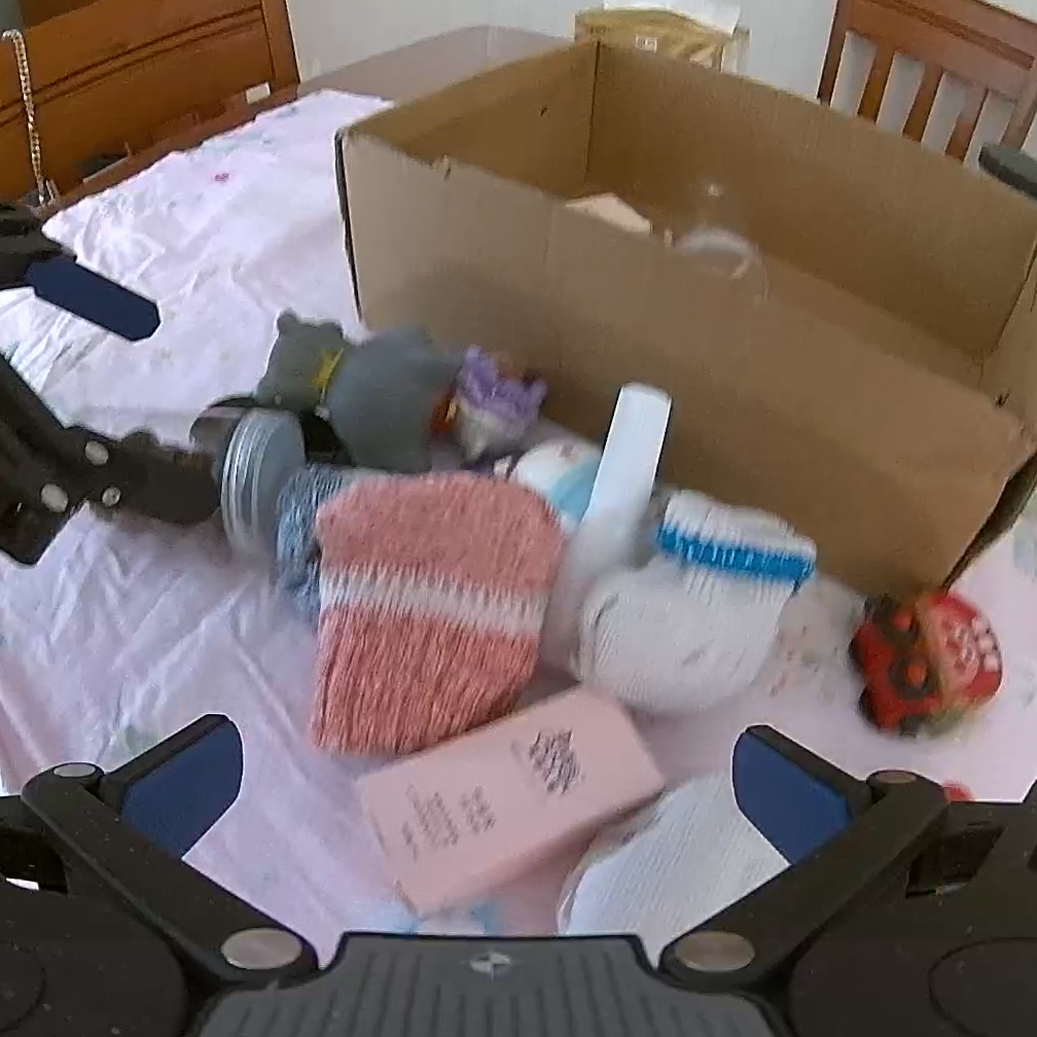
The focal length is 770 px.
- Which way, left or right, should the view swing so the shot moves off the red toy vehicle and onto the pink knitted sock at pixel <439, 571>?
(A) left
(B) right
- (A) left
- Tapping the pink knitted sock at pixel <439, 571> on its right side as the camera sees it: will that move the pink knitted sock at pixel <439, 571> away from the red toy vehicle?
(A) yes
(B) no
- (A) yes
